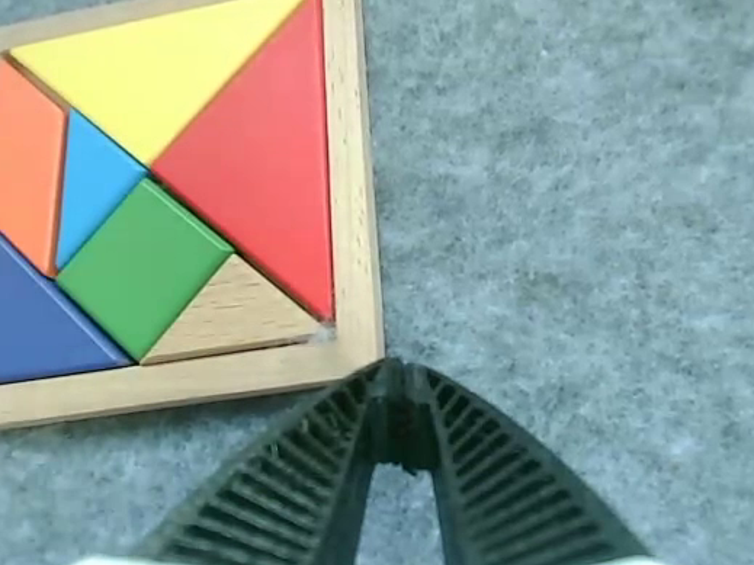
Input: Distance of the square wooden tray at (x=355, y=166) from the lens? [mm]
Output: About 159 mm.
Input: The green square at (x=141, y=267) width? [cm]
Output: I'd estimate 3.4 cm.
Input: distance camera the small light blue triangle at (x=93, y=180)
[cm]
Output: 17.0 cm, roughly.
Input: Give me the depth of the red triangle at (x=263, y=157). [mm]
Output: The depth is 163 mm.
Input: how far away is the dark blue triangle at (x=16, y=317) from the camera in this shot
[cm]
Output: Maybe 16.2 cm.
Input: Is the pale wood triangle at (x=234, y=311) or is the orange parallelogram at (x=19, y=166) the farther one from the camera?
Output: That's the orange parallelogram.
